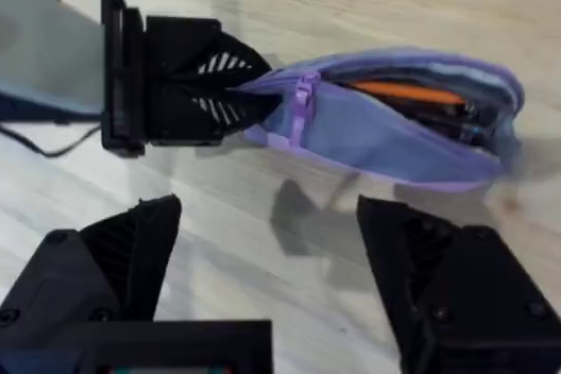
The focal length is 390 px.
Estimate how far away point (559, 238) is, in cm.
30.3
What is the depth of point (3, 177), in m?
0.51
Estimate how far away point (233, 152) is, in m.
0.40
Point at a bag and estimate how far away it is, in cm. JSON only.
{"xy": [333, 123], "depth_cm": 28.7}
